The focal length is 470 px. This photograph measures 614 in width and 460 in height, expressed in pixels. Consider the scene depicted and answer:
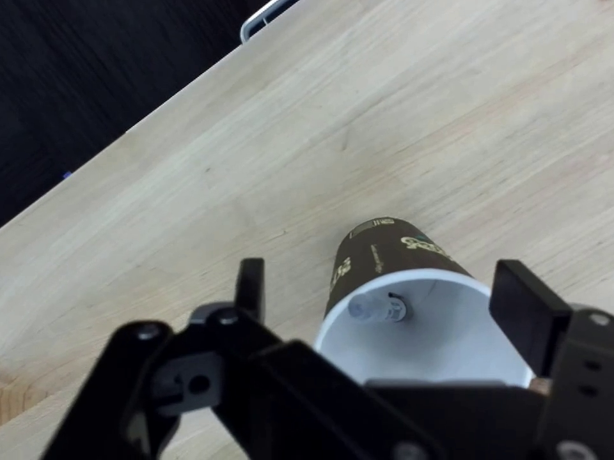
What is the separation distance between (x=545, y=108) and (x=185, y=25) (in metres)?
0.986

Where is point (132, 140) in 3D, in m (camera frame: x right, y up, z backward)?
(-0.102, 0.052, -0.271)

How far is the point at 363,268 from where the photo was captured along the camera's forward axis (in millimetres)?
203

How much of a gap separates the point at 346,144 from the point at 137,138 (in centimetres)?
12.1

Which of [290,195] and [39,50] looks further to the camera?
[39,50]

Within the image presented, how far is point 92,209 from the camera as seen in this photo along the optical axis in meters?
0.285

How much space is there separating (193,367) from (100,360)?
0.021 metres

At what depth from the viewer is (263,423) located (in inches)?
3.90

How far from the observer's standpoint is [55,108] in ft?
3.725

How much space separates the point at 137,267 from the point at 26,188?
110.9 cm

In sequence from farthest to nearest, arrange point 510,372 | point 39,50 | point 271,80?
point 39,50 → point 271,80 → point 510,372

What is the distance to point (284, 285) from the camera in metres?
0.300

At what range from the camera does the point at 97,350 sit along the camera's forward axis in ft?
1.044

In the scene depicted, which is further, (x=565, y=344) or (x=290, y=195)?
(x=290, y=195)

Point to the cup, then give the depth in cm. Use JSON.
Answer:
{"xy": [374, 252], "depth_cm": 21.8}

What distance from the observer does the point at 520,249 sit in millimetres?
290

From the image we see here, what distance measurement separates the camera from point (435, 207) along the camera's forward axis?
11.08 inches

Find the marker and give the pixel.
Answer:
[377,308]

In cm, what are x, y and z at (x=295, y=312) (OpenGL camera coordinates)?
(-0.8, -5.4, -30.7)
